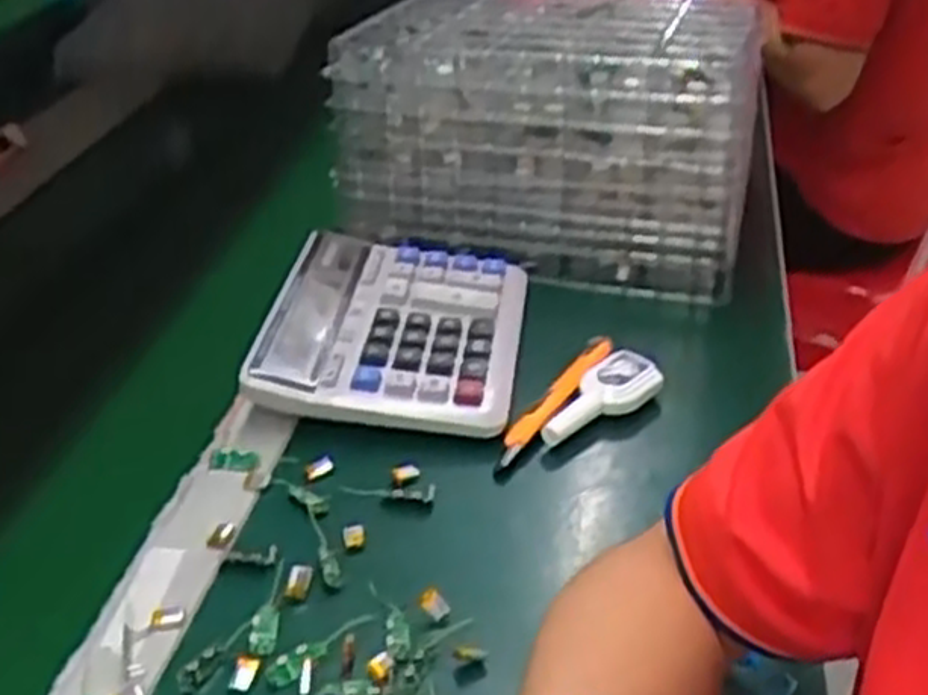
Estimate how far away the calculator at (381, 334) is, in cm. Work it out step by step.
Opposite edges: (264, 319), (517, 362)
True span ~ 16.8 cm
Span in the image = sqrt((517 - 264)**2 + (362 - 319)**2) = 257 px
Focal length ~ 1090 px
Distance from the camera = focal length * true span / span in the image = 1090 * 16.8 / 257 = 71.3 cm
